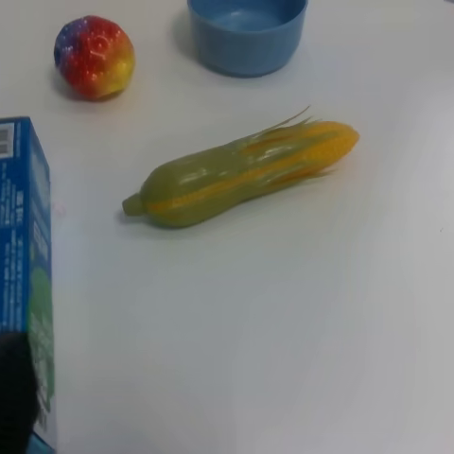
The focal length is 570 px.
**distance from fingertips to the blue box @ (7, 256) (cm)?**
28.2 cm

